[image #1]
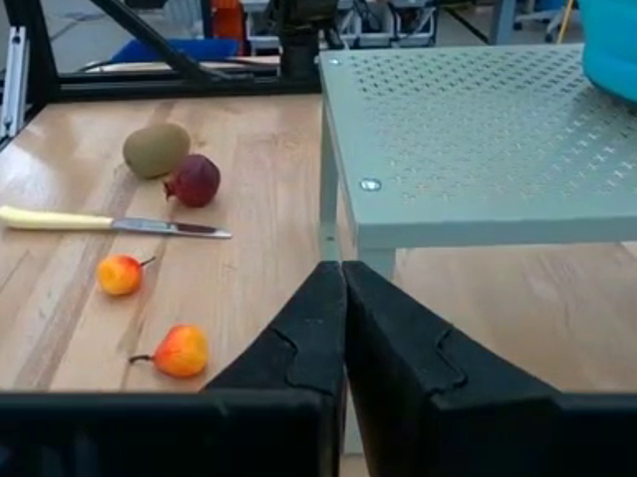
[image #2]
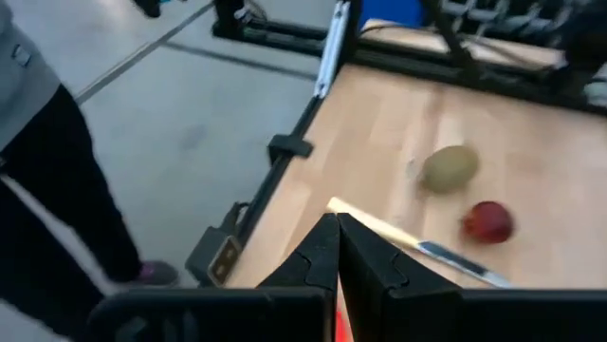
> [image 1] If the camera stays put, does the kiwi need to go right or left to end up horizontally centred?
Right
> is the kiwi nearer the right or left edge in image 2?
Right
